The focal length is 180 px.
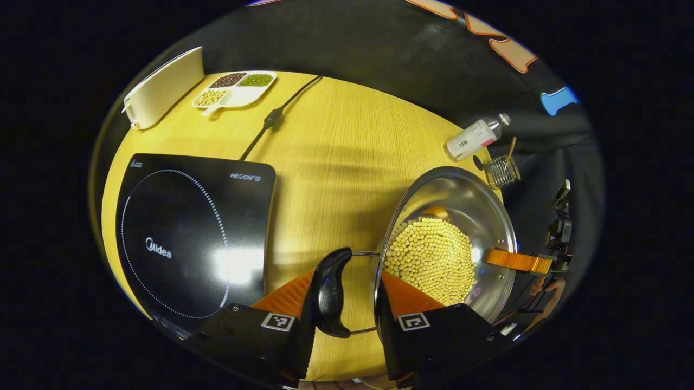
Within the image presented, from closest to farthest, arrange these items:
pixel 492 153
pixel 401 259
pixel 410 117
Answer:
pixel 401 259 → pixel 410 117 → pixel 492 153

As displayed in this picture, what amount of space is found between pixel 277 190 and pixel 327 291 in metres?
0.16

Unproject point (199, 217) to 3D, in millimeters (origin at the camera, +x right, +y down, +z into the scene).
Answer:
(-150, 21, 129)

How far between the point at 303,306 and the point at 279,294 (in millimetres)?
22

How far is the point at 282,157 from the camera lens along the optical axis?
0.24m

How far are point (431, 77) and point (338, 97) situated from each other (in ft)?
0.71

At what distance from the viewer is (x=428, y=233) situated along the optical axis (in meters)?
0.21

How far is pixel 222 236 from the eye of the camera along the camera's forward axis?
5.28 inches

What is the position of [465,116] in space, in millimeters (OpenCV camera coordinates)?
(334, -268, 353)

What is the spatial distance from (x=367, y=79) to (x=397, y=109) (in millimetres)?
111

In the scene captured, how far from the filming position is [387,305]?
0.09 m

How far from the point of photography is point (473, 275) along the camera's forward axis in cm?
20.3

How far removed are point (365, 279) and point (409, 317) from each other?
0.532 ft

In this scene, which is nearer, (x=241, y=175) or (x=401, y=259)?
(x=241, y=175)

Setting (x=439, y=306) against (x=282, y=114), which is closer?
(x=439, y=306)

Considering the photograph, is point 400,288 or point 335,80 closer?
point 400,288

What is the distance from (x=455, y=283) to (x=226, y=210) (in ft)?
1.02

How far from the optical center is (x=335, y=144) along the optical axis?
0.27 metres

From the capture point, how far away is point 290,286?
0.11 metres

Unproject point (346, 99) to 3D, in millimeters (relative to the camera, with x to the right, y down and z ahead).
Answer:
(-1, -241, 311)

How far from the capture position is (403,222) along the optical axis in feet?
0.67

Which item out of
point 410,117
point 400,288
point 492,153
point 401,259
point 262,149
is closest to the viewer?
point 400,288

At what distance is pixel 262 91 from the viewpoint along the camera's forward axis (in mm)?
239
